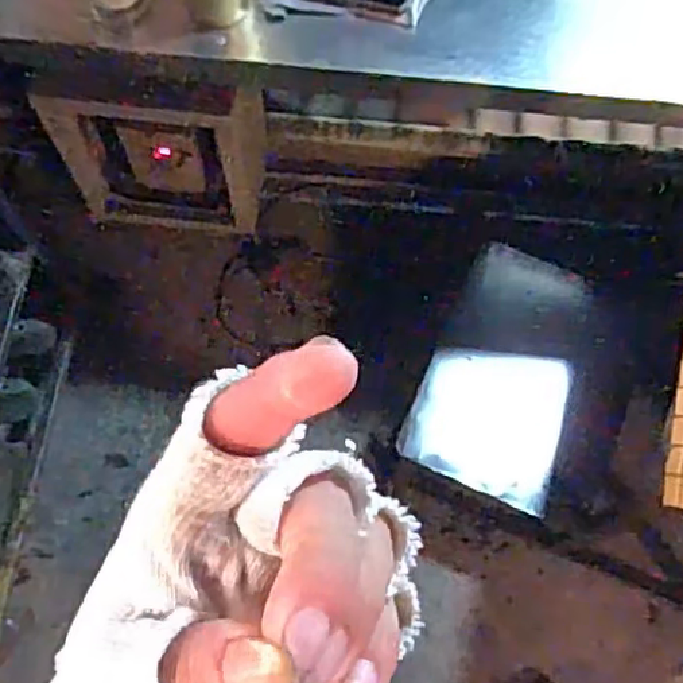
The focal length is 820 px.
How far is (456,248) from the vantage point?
145.6cm

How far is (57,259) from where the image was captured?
112.3 centimetres

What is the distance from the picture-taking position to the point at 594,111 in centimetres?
137.0

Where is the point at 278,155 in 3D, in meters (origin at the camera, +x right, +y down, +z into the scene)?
(-0.100, -0.282, 1.311)

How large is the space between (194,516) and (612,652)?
51.05 inches

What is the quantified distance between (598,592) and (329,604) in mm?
1302

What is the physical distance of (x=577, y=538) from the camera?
1.389m

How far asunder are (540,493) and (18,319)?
786 millimetres

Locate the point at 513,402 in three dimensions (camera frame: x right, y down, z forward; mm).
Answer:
(270, 101, 1288)

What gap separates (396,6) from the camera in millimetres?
899

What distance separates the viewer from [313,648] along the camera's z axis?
0.187m

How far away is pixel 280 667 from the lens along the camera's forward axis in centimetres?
18.3

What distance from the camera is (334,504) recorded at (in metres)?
0.214

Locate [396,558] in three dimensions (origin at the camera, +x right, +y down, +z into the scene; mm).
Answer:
(15, 62, 225)

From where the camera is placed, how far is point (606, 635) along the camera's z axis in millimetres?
1335
